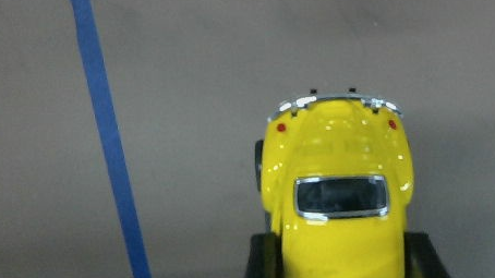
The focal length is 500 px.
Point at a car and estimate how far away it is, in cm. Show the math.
Location: (335, 171)
Edge pixels: (270, 219), (406, 215)
Span in the image = √((406 - 270)² + (219 - 215)²) = 136 px
True span ≈ 4.0 cm
Depth = focal length × true span / span in the image = 500 × 4.0 / 136 = 14.7 cm
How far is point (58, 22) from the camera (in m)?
0.240
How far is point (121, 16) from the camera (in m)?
0.242
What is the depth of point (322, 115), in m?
0.151
